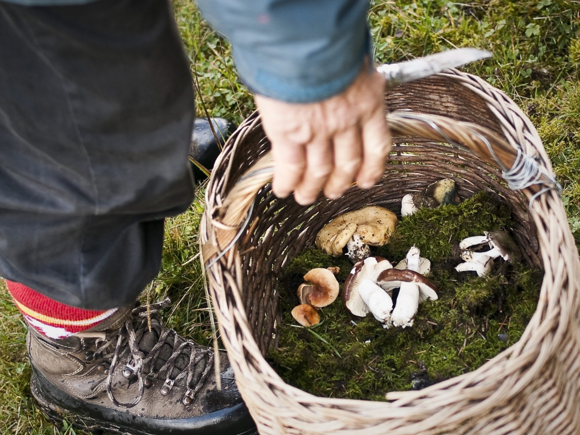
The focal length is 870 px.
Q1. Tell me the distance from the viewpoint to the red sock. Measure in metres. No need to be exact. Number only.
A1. 1.06

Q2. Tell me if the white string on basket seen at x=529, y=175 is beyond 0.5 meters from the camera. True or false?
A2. True

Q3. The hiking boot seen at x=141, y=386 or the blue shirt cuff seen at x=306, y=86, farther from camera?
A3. hiking boot

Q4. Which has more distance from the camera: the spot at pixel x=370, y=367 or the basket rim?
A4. spot at pixel x=370, y=367

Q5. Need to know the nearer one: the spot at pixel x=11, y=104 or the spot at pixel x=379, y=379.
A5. spot at pixel x=11, y=104

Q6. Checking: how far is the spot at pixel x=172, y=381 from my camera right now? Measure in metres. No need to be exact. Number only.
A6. 1.15

